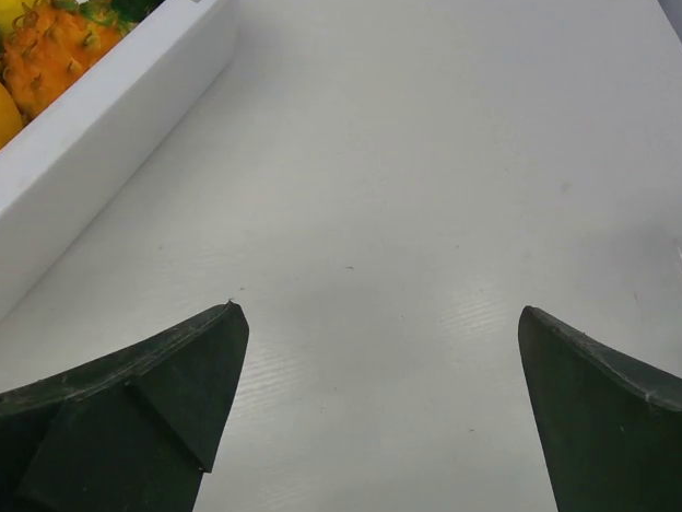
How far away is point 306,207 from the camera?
0.427m

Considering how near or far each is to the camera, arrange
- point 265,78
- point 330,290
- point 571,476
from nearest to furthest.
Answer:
point 571,476 → point 330,290 → point 265,78

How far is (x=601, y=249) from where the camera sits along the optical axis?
0.478m

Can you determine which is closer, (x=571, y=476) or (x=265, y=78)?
(x=571, y=476)

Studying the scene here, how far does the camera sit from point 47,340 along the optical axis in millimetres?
348

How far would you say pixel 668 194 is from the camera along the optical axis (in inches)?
20.86

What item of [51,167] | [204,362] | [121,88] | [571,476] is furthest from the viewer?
[121,88]

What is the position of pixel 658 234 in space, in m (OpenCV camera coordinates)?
(0.364, -0.025, 0.503)

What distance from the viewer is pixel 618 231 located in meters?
0.491

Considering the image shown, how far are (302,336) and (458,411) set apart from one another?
14.4 centimetres

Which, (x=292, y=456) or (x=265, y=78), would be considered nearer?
(x=292, y=456)

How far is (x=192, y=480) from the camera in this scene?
11.8 centimetres

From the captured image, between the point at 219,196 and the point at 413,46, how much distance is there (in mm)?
284

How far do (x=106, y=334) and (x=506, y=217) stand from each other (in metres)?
0.365

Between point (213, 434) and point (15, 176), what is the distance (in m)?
0.179

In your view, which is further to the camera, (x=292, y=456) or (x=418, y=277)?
(x=418, y=277)

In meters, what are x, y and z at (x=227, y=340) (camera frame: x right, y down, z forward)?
(-0.032, 0.024, 0.139)

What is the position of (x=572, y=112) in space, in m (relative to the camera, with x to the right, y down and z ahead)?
(0.279, -0.174, 0.544)

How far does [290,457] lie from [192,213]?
0.679 ft

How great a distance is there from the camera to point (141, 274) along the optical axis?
0.377 meters

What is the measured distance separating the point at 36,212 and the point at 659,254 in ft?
1.854

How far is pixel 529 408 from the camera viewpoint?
399 millimetres

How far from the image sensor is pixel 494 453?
0.379 metres
